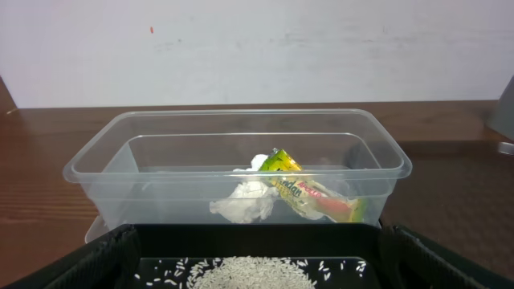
Right now, the white tissue at column 246, row 205 is 6 in from the gripper tips.
